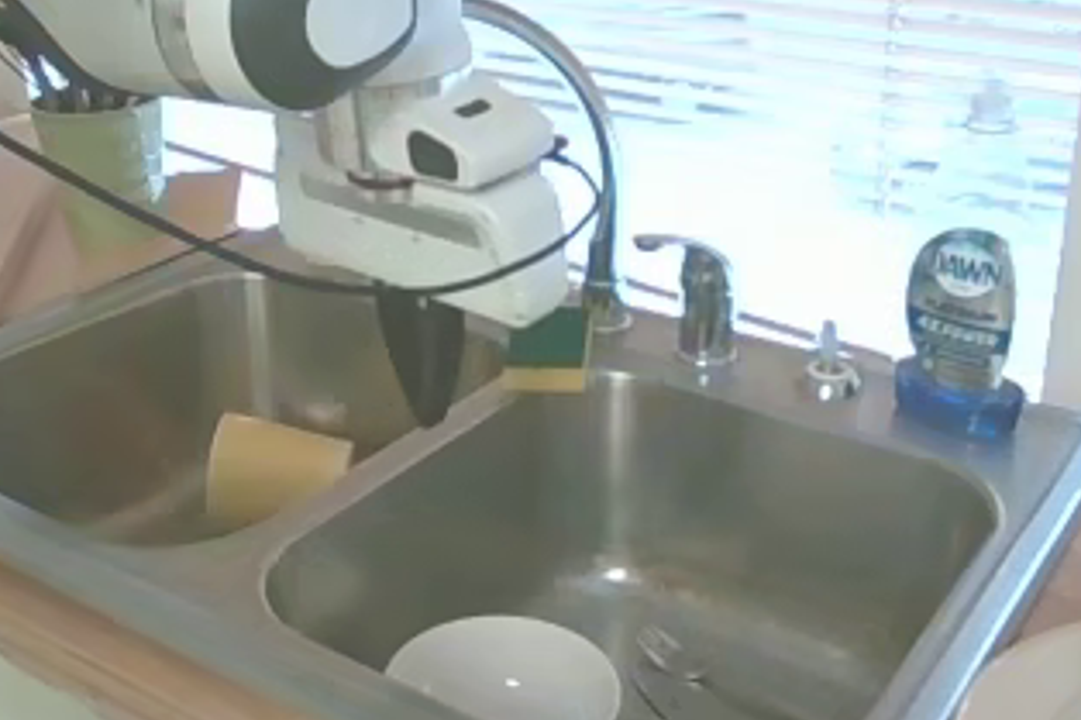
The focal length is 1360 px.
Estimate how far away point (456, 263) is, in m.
0.719
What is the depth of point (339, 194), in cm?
77.0
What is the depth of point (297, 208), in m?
0.799
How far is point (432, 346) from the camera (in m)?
0.776
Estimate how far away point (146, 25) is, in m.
0.605
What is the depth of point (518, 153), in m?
0.681
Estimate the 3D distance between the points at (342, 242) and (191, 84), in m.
0.182
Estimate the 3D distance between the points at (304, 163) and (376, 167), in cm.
9.6
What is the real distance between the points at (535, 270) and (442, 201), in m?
0.059
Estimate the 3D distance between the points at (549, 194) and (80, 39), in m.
0.237
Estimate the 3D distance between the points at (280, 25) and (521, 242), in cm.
16.9
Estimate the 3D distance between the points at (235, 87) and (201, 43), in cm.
2.4
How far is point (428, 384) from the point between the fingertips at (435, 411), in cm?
3.2
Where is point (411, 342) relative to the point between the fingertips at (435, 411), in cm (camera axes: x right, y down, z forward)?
-1.1, -4.1, -3.1
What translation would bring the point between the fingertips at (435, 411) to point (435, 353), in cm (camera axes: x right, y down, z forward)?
0.4, -3.6, -4.1
